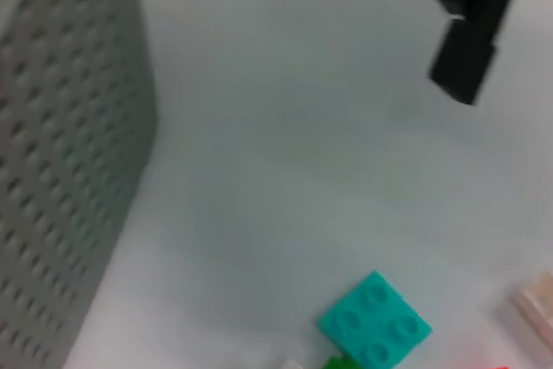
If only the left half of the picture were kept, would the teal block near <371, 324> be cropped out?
yes
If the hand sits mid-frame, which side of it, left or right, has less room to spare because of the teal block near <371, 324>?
right
